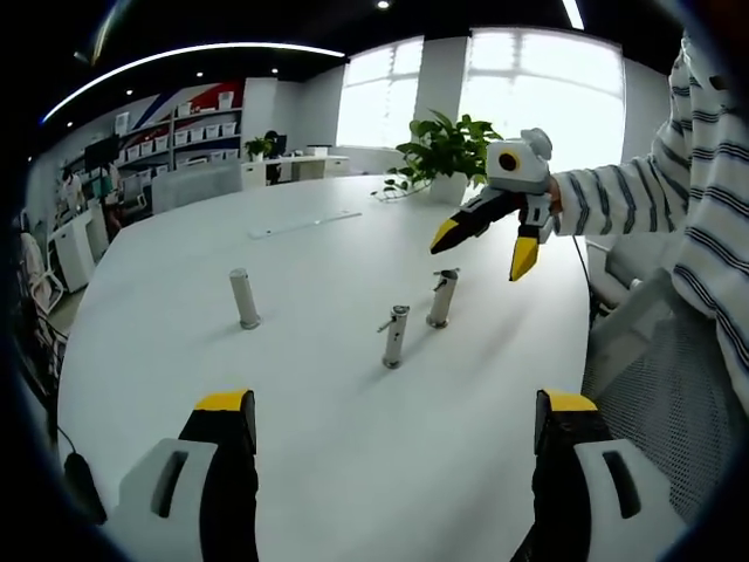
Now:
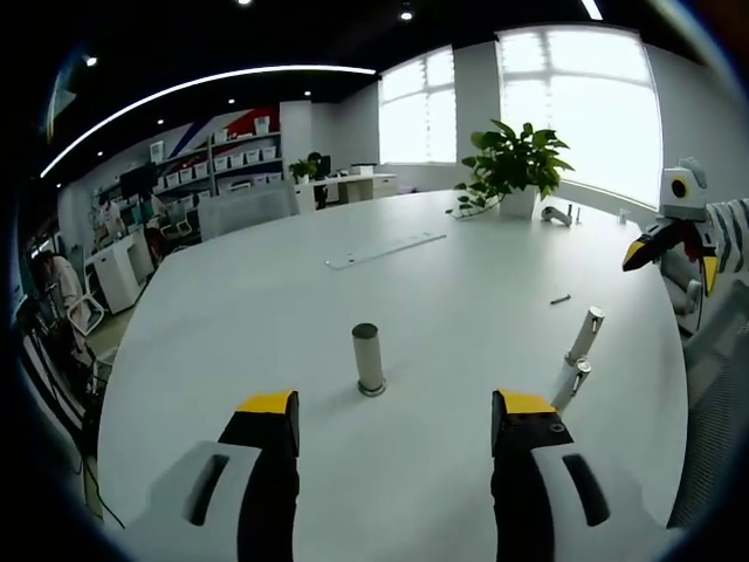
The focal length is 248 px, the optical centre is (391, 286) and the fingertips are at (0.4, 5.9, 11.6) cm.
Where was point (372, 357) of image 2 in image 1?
[244, 295]
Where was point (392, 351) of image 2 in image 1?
[276, 302]
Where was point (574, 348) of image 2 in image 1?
[432, 310]
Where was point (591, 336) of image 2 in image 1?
[447, 297]
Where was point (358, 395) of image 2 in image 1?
[239, 329]
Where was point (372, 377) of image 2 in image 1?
[247, 313]
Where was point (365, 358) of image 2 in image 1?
[240, 296]
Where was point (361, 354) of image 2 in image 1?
[236, 292]
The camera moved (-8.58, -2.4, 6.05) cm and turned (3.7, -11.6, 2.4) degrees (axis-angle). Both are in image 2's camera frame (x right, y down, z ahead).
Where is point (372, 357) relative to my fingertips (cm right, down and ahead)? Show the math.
Match in image 1: (244, 295)
Lens distortion: too large to triangulate
Estimated depth ≈ 18.2 cm
Right of the camera ≈ -1.4 cm
Down from the camera ≈ 5.4 cm
From the fingertips = (right, down, depth) - fingertips = (-1.4, 5.4, 18.2) - (0.4, 5.9, 11.6) = (-1.8, -0.5, 6.6) cm
Between the fingers? no
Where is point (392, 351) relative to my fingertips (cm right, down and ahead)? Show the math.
Match in image 1: (276, 302)
Lens distortion: too large to triangulate
Estimated depth ≈ 24.8 cm
Right of the camera ≈ 0.2 cm
Down from the camera ≈ 6.7 cm
From the fingertips = (right, down, depth) - fingertips = (0.2, 6.7, 24.8) - (0.4, 5.9, 11.6) = (-0.2, 0.8, 13.2) cm
Between the fingers? no
